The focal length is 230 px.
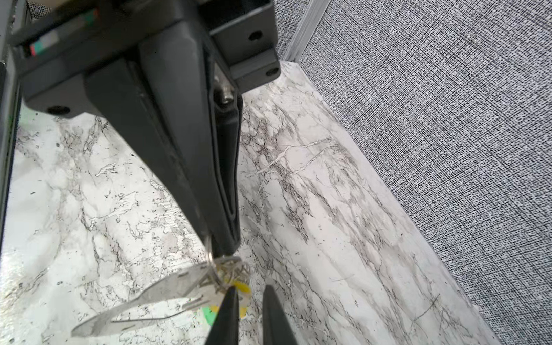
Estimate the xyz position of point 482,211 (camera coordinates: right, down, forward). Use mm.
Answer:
(422, 75, 521)

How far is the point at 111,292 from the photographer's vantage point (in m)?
0.240

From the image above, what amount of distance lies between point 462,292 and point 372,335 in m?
0.278

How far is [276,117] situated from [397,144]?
32.5cm

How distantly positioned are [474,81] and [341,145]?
0.919 feet

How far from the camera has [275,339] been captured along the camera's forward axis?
0.067m

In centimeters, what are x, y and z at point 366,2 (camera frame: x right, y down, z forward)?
(24.5, -43.9, 64.9)

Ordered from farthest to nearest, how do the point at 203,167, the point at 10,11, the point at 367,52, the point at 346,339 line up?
1. the point at 367,52
2. the point at 10,11
3. the point at 346,339
4. the point at 203,167

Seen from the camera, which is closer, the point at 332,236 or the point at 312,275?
the point at 312,275

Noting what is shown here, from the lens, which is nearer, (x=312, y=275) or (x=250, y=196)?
(x=312, y=275)

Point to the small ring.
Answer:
(210,253)

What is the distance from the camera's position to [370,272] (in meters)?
0.432

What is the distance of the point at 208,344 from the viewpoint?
6.3 cm

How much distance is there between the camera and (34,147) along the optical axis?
0.279m

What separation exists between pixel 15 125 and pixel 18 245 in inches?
6.83

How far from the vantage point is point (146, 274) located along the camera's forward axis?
26.5 centimetres

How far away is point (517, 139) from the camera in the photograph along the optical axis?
0.473 meters

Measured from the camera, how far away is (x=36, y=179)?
0.261 metres
